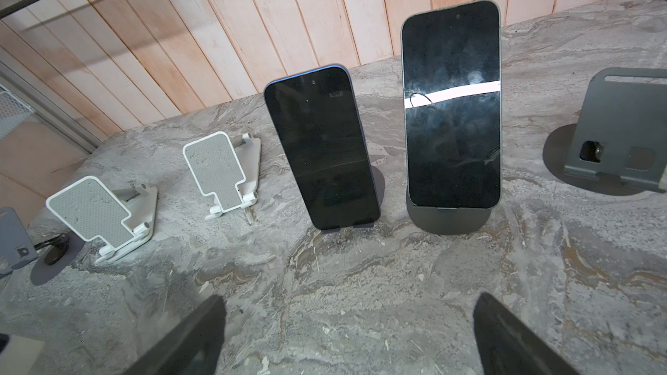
(1) In the picture, is moving to the grey round-footed phone stand at (445, 221) from the centre a move towards or away from the right edge?
Solution: towards
(2) If the robot was trying to centre the white stand at (115, 217), did its aim overshoot to the left?
Solution: no
